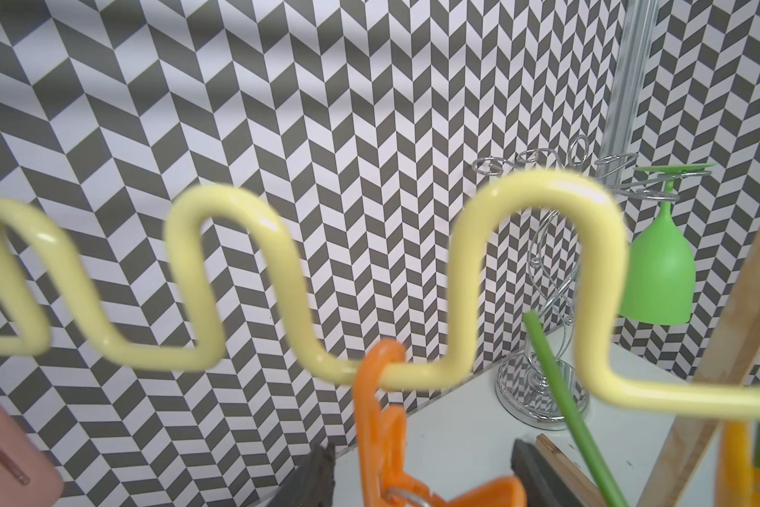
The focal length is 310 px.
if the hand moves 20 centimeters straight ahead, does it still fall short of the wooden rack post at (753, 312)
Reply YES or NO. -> NO.
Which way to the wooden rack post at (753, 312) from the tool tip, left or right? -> Right.
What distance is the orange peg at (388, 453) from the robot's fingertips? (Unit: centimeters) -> 1.9 centimeters.
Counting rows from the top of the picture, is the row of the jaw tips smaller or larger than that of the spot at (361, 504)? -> Smaller.
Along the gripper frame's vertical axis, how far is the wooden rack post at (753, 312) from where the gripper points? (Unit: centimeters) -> Down 2.6 centimeters.
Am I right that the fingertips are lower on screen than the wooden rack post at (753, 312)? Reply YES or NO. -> YES.
